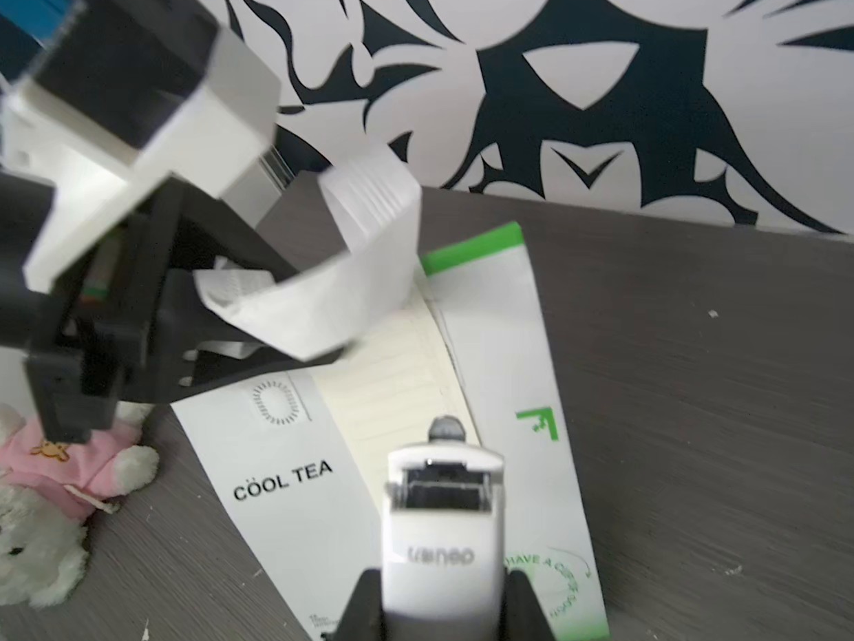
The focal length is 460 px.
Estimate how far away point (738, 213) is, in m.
0.485
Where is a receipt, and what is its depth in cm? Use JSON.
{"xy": [281, 323], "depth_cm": 16.4}
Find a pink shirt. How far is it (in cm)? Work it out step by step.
Location: (42, 465)
Edge pixels: (4, 443), (113, 475)
Size in pixels = sqrt((113 - 4)^2 + (475 - 443)^2) = 114 px
Real size: about 12.5 cm
Depth = focal length * real size / size in pixels = 460 * 12.5 / 114 = 50.4 cm
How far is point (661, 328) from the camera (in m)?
0.449
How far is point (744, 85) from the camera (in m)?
0.401
